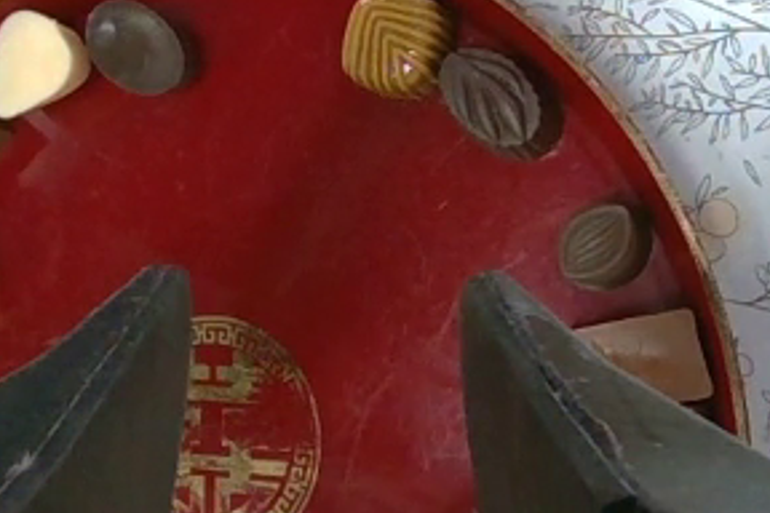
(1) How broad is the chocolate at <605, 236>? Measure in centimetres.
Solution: 2.2 centimetres
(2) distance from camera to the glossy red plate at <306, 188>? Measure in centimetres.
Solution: 33.4 centimetres
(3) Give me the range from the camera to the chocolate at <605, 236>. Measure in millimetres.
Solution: 285 millimetres
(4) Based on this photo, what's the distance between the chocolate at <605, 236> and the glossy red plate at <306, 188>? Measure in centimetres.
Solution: 9.0 centimetres
